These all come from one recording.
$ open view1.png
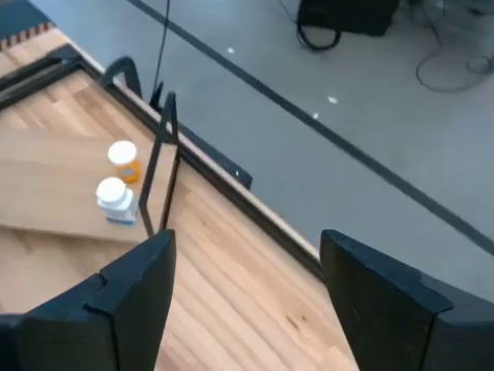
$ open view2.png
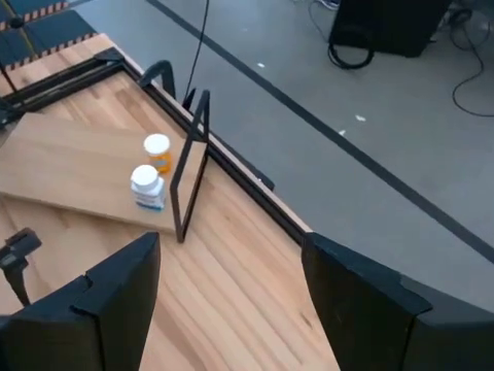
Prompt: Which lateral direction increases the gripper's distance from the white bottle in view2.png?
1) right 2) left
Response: 1

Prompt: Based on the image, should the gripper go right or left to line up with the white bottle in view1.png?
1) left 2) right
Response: 1

